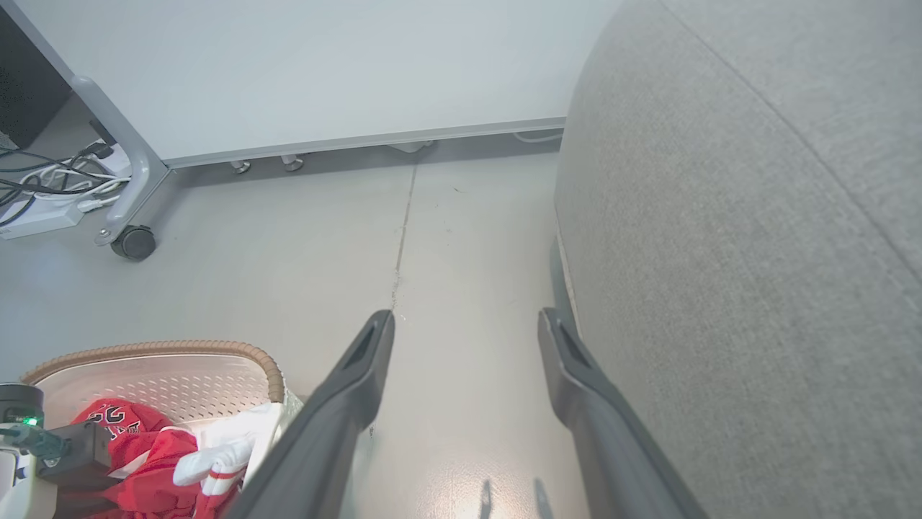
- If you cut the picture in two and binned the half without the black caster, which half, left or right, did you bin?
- Right
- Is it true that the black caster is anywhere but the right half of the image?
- Yes
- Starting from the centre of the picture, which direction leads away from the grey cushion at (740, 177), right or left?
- Left
